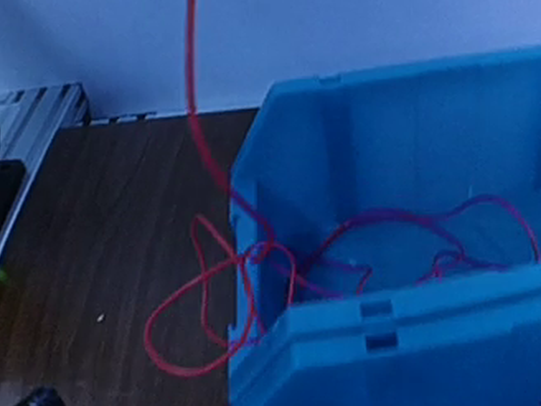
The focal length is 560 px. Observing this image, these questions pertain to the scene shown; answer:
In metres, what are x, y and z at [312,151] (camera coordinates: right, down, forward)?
(0.024, -0.030, 0.318)

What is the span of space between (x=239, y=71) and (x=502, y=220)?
0.931 ft

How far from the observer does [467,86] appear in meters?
0.293

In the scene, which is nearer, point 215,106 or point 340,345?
point 340,345

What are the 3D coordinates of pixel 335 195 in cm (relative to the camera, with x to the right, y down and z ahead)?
(4.0, -0.4, 34.4)

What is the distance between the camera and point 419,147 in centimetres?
32.1

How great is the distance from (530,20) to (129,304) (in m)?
0.415

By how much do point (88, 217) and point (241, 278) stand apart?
0.600 ft

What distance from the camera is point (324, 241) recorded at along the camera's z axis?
1.175ft

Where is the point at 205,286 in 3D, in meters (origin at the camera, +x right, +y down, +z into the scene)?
(-0.042, 0.053, 0.355)

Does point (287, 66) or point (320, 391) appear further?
point (287, 66)

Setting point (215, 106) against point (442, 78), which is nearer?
point (442, 78)

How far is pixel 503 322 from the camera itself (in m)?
0.185

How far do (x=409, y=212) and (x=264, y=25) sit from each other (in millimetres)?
225

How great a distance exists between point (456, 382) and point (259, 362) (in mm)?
79

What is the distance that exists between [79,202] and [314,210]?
19.4cm

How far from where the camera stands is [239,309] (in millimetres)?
272

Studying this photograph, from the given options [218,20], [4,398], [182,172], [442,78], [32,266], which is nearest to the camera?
[442,78]

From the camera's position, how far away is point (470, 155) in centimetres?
32.7

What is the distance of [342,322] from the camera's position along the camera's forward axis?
193mm

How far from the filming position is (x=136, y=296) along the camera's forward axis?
35.9 centimetres

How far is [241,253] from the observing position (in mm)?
295

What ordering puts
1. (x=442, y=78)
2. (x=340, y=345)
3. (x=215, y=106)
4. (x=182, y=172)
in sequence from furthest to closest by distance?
(x=215, y=106), (x=182, y=172), (x=442, y=78), (x=340, y=345)
